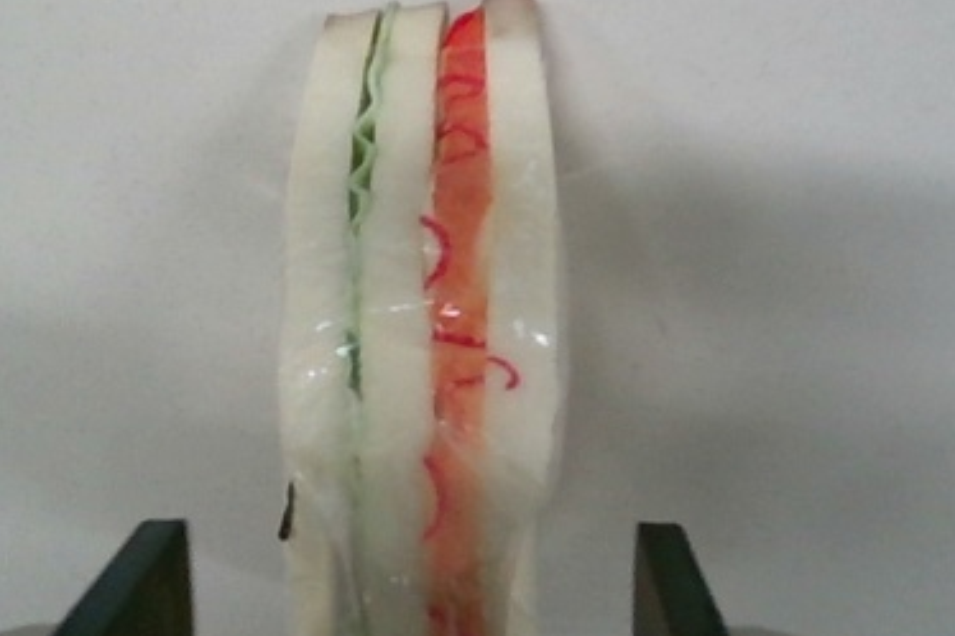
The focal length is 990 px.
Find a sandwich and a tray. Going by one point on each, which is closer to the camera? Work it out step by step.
Sandwich: pixel (422, 379), depth: about 16.3 cm
Tray: pixel (897, 126), depth: about 21.9 cm
Comparison: 16.3 < 21.9
Answer: sandwich
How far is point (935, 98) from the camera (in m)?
0.22
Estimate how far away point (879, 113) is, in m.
0.22
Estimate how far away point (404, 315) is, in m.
0.16
